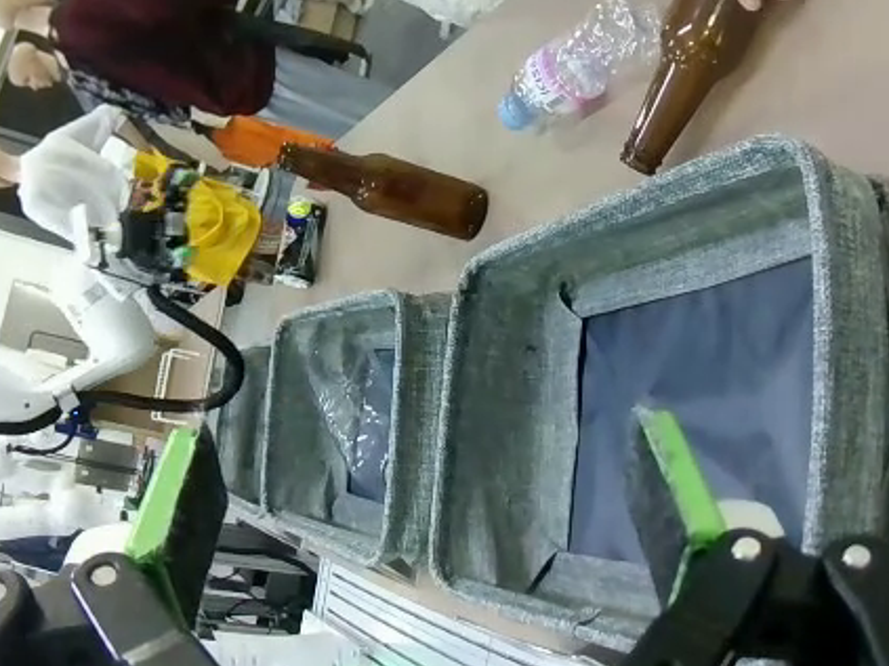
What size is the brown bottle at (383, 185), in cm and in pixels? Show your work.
Physical size ≈ 19.2 cm
Edge pixels: (280, 152), (484, 218)
Apparent size = √((484 − 280)² + (218 − 152)²) = 214 px
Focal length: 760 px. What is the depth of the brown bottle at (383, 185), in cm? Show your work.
Depth = focal length × physical size / apparent size = 760 × 19.2 / 214 = 68.2 cm
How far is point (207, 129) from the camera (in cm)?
291.7
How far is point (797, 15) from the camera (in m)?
0.40
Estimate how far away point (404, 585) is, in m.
0.66
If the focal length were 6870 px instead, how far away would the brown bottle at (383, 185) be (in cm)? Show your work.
Depth = focal length × physical size / apparent size = 6870 × 19.2 / 214 = 616.4 cm
